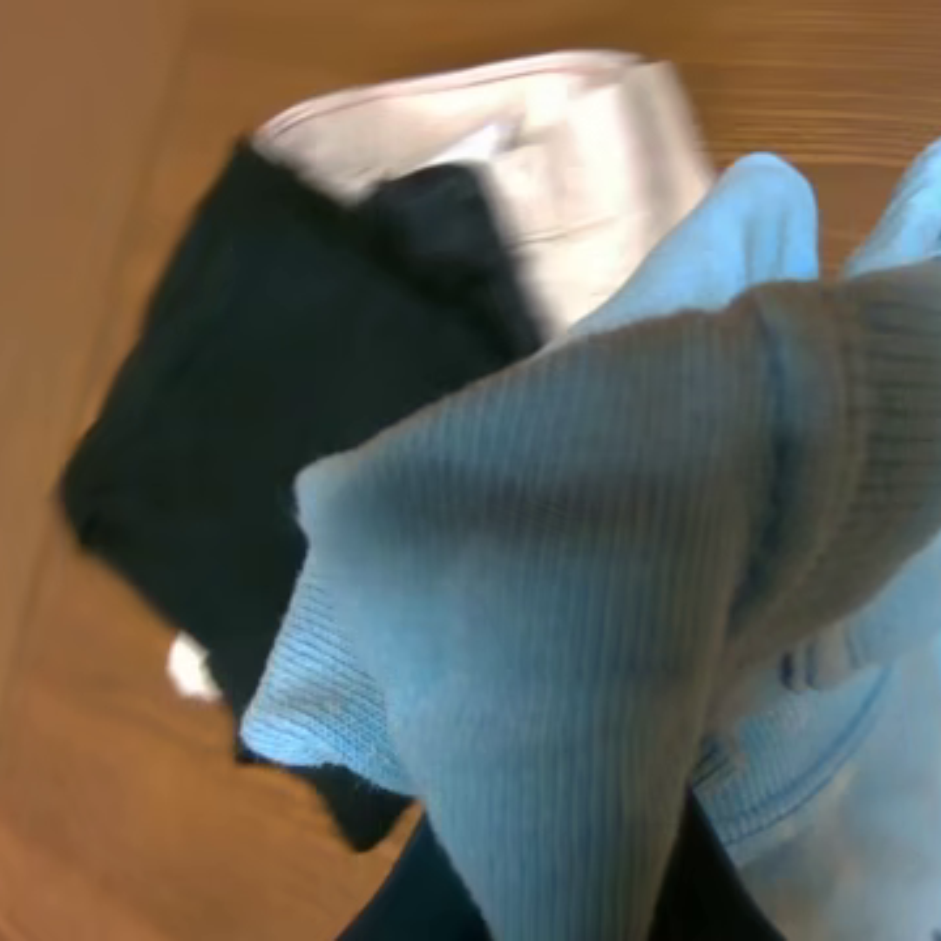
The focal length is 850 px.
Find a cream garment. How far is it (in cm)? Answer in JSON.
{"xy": [571, 121], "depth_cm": 29.2}
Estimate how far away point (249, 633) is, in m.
0.326
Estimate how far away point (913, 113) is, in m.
0.363
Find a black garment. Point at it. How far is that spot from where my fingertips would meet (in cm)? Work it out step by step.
Where the fingertips would meet: pixel (562, 773), depth ≈ 9.5 cm
Black garment: pixel (338, 312), depth ≈ 31.1 cm
Forward = object depth - fingertip depth = 31.1 - 9.5 = 21.6 cm
Right of the fingertips ≈ -8.4 cm
Down from the fingertips ≈ -9.3 cm
Distance = √(forward² + right² + down²) = √(21.6² + (-8.4)² + (-9.3)²) = 25.0 cm
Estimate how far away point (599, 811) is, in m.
0.068
